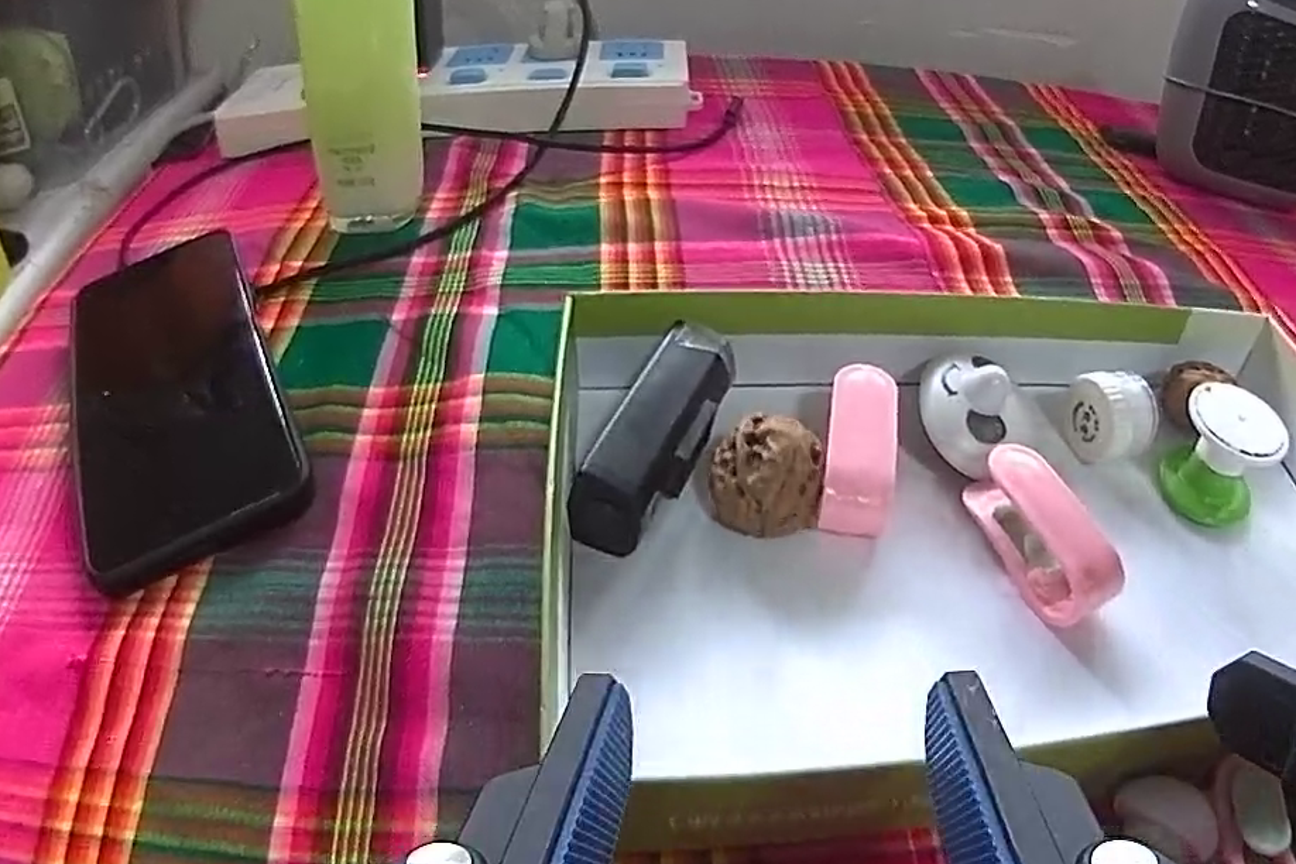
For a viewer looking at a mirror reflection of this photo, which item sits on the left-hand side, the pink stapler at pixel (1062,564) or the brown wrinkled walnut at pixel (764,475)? the pink stapler
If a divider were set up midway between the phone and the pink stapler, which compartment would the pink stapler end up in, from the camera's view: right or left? right
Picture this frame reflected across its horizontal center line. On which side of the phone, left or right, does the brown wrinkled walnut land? right
